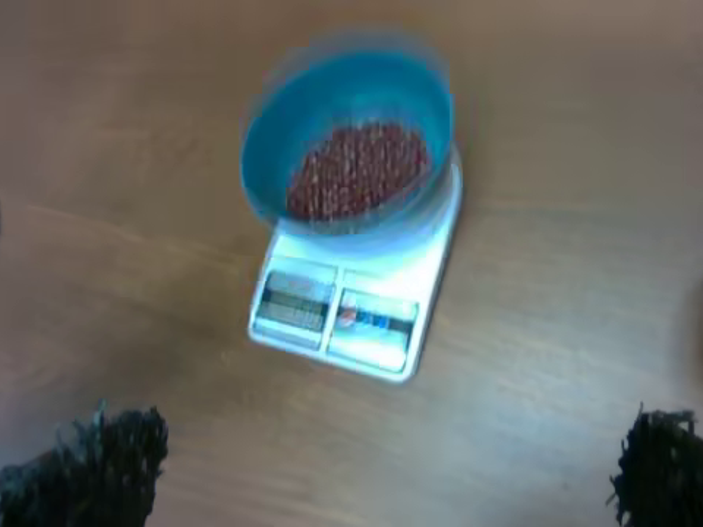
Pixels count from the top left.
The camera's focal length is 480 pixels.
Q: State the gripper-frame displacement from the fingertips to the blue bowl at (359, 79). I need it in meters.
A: 0.036 m to the left; 0.045 m up; 0.357 m forward.
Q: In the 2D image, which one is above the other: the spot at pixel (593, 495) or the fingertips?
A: The fingertips.
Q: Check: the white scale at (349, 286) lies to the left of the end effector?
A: Yes.
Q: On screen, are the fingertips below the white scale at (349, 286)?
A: Yes.
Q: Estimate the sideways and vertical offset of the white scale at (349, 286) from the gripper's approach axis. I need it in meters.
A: 0.043 m to the left; 0.112 m down.
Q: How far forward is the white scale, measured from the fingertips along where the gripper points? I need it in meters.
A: 0.280 m.
